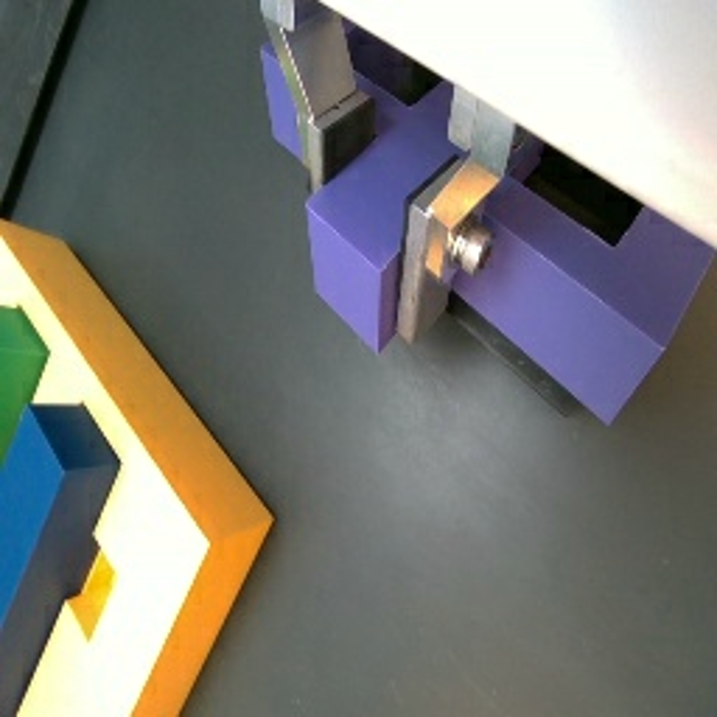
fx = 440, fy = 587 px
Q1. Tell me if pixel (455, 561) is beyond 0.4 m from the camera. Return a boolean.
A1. False

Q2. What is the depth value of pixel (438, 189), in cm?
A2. 11.9 cm

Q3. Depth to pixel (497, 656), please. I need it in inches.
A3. 7.5 in

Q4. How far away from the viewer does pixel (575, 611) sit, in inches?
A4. 7.1 in

